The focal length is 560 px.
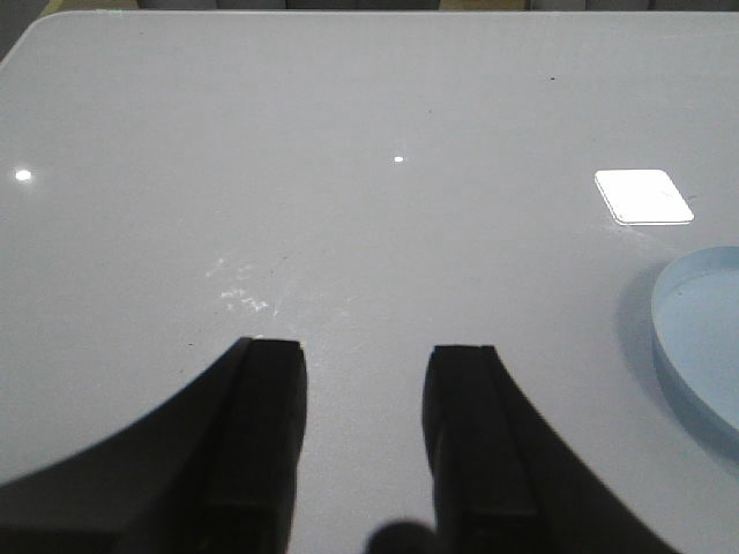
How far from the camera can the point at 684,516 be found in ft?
1.03

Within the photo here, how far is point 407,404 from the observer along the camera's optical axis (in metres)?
0.36

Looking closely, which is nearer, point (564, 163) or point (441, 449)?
point (441, 449)

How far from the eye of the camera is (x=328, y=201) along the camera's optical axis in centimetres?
49.1

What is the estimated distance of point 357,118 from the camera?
0.58 m

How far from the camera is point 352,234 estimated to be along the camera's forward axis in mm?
462

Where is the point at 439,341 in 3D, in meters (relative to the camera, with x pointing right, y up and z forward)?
(0.047, -0.062, 0.390)

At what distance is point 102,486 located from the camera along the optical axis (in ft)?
0.22

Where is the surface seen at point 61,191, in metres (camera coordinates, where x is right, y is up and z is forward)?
(-0.265, 0.052, 0.490)

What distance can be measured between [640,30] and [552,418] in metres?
0.61

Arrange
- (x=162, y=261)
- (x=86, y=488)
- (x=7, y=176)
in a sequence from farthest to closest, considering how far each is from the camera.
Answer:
(x=7, y=176) → (x=162, y=261) → (x=86, y=488)

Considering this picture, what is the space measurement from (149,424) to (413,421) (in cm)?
28.4

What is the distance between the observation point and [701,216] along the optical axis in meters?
0.49

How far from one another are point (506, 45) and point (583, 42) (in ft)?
0.33

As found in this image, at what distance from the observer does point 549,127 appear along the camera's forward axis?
58.1 centimetres

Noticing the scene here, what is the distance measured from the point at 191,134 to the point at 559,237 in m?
0.36

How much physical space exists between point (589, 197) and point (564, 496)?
0.47 meters

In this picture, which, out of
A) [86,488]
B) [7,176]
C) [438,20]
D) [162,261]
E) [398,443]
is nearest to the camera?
[86,488]

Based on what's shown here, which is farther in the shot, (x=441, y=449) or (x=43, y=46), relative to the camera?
(x=43, y=46)

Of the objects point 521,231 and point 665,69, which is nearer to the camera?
point 521,231

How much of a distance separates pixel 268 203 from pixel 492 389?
1.338 feet

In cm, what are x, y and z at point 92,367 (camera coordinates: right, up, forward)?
(-17.9, -7.5, 36.9)

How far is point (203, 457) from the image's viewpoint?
0.08 meters
